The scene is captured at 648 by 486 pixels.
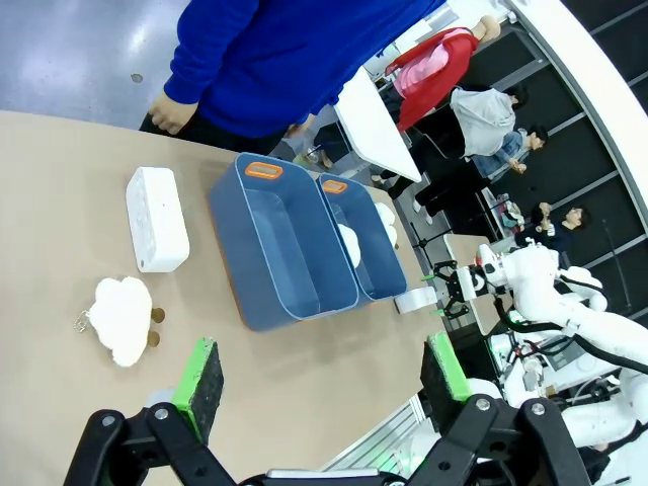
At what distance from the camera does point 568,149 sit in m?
3.410

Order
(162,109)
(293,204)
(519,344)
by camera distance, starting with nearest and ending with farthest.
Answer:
(162,109) < (293,204) < (519,344)

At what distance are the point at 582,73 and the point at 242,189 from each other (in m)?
4.399

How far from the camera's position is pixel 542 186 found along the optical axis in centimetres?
366.4

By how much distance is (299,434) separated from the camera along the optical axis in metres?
0.518

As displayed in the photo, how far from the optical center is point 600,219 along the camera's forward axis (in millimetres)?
3276

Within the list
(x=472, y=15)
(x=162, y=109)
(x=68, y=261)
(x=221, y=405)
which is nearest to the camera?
(x=68, y=261)

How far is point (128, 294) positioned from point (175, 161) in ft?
0.888

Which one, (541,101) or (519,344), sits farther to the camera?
(541,101)

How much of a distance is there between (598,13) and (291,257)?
4780mm

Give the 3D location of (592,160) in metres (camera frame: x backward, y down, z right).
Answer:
(-3.255, -0.988, 3.022)

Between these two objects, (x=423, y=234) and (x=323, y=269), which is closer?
(x=323, y=269)

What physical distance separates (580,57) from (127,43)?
4404 mm

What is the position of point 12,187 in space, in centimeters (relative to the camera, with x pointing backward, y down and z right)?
(-33.5, -7.6, -38.8)

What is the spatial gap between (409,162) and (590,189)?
3051 millimetres

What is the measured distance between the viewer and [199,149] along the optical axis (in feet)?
2.038

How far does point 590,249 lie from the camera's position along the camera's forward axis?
3.360 meters

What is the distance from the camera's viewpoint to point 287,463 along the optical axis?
47.6cm

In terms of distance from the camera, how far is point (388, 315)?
871 millimetres

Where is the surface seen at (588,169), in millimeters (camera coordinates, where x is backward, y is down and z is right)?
(-3298, -885, 2977)

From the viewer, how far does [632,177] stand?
2927 mm

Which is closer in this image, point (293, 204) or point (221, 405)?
point (221, 405)

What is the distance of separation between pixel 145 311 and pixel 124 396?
0.347 feet
